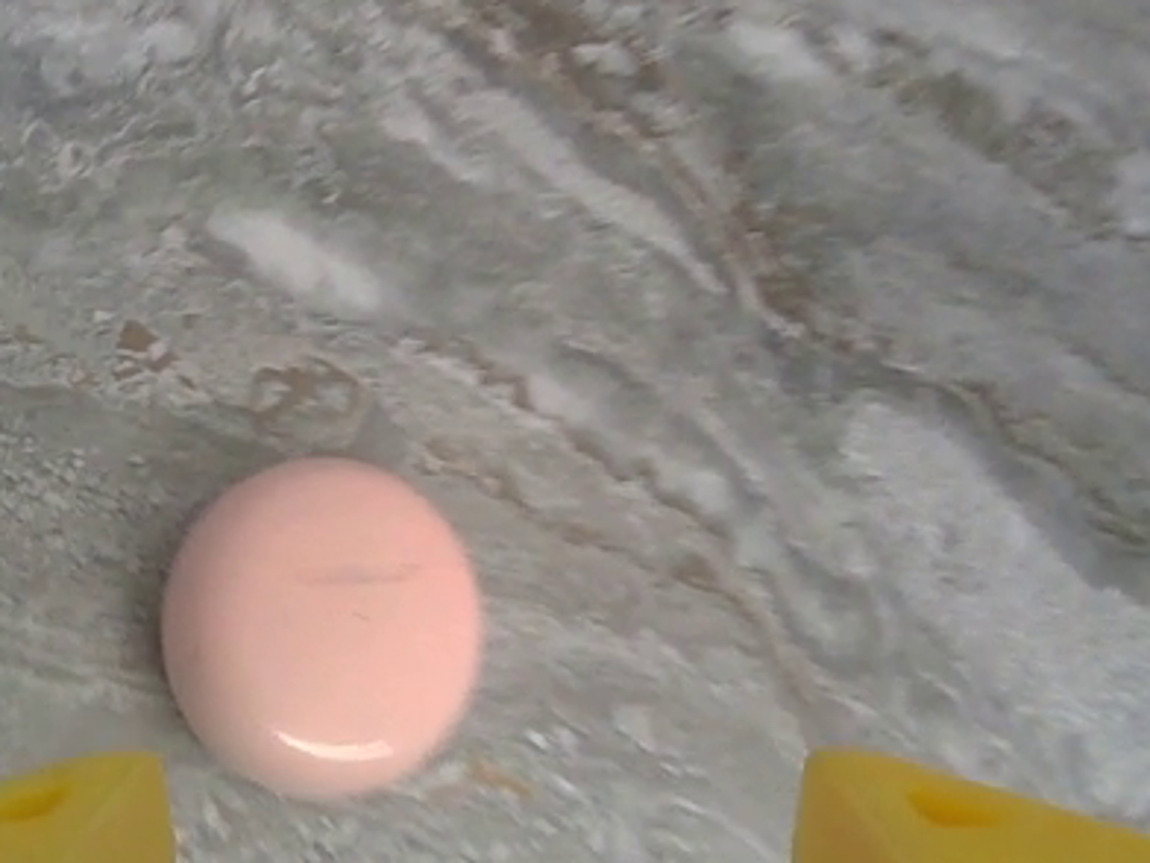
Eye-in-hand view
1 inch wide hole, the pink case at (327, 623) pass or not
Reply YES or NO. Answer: NO.
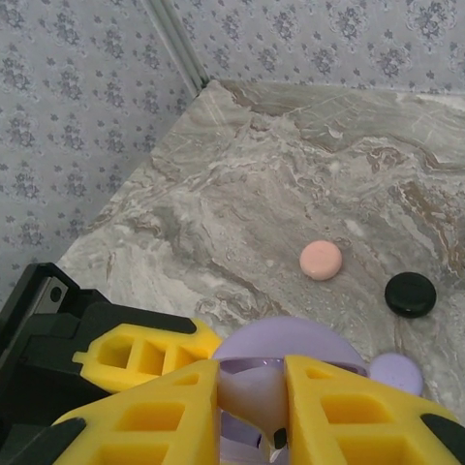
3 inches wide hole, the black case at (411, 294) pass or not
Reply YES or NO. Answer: YES.
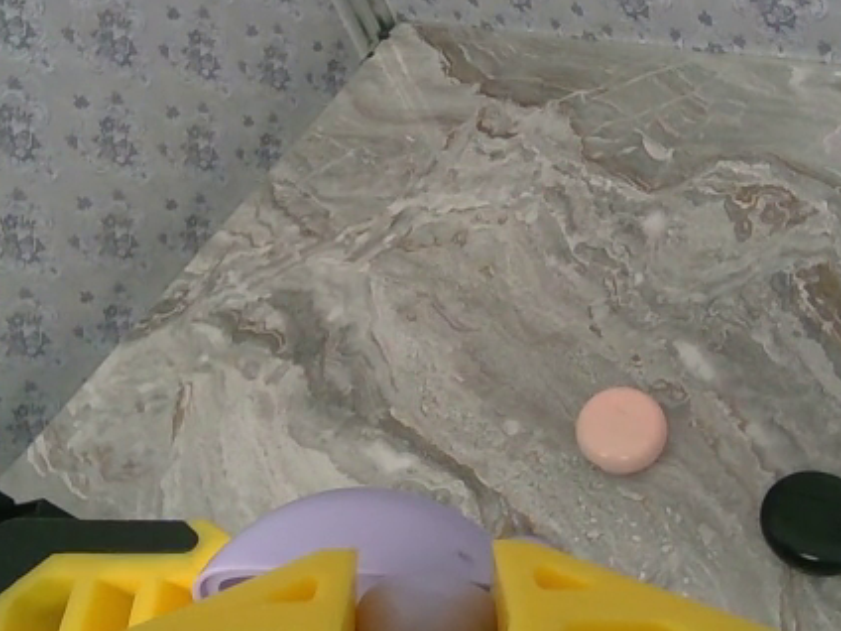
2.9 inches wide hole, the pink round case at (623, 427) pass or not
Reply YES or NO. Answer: YES.
